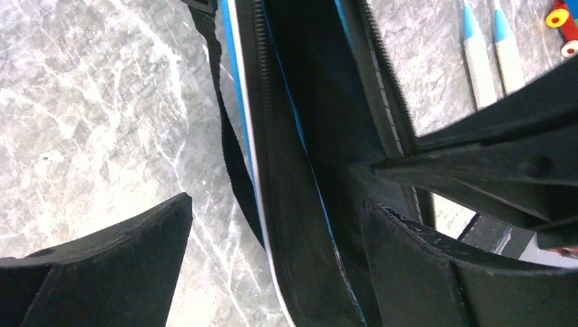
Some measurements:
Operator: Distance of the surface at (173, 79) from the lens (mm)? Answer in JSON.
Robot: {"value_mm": 306}
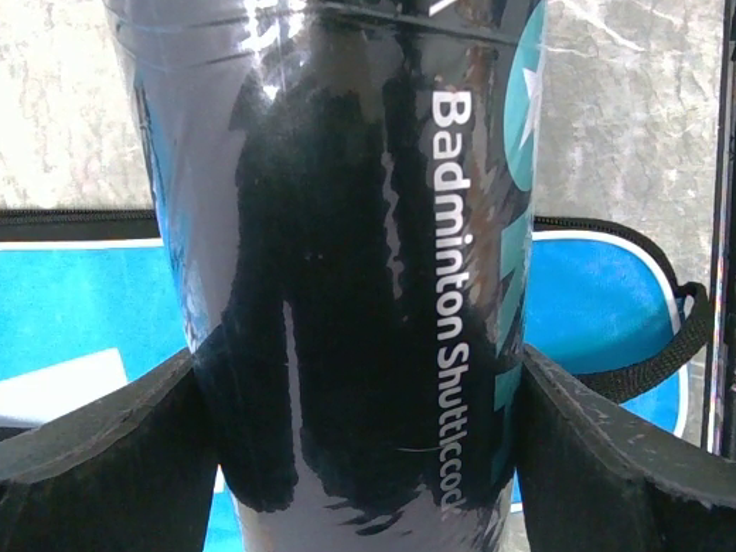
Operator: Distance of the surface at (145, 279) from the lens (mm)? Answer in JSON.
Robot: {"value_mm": 255}
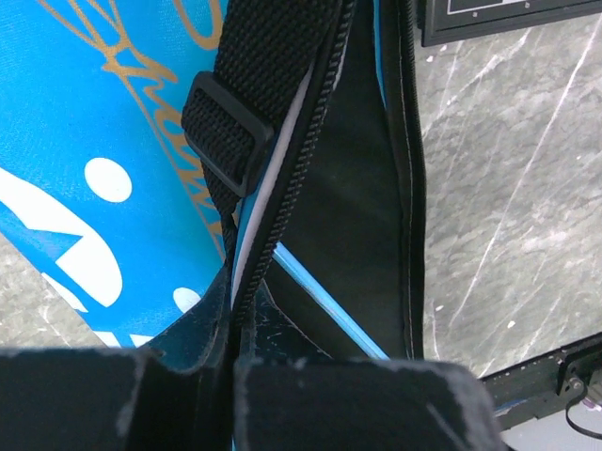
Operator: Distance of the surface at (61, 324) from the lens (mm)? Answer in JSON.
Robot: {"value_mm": 269}
